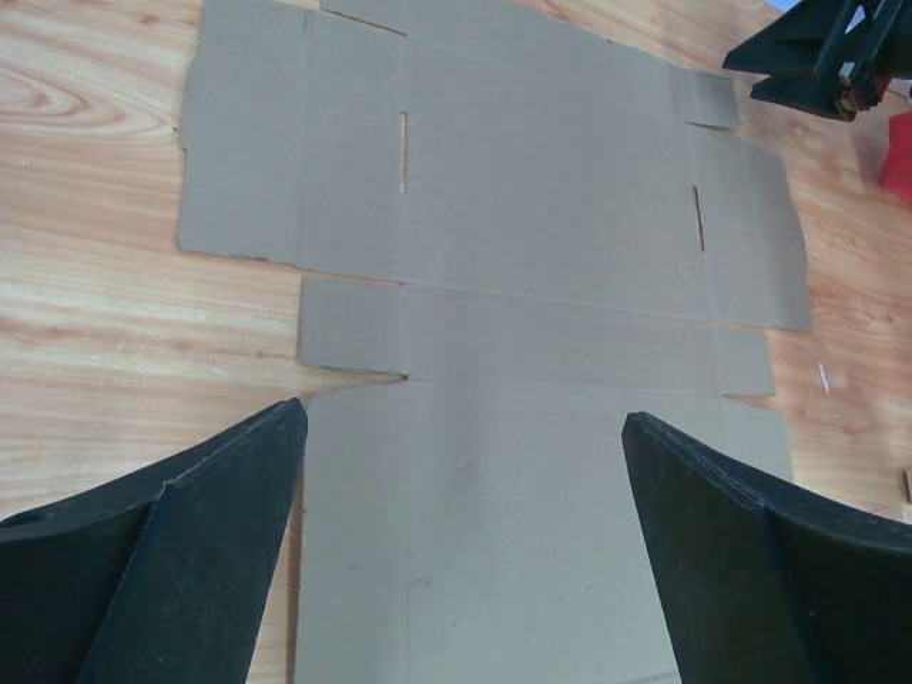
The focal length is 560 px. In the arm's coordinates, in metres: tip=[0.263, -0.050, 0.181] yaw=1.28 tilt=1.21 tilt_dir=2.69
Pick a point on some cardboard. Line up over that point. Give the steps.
Cardboard: at (413, 331)
Spot straight below the gripper: (339, 465)
Gap right in the picture ≈ 0.037 m
Gap up in the picture ≈ 0.082 m
Picture right, in the arm's axes = (cos(yaw), sin(yaw)) = (cos(1.28), sin(1.28)) = (0.287, 0.958)
Picture up, in the arm's axes = (-sin(yaw), cos(yaw)) = (-0.958, 0.287)
Move = gap right · picture right + gap up · picture up = 0.037 · (0.287, 0.958) + 0.082 · (-0.958, 0.287) = (-0.068, 0.059) m
Goal = tip + move = (0.263, -0.050) + (-0.068, 0.059) = (0.195, 0.009) m
Distance to move = √((-0.068)² + 0.059²) = 0.090 m
Lined up before moving (within 0.02 m)? 0.090 ≥ 0.02, so no
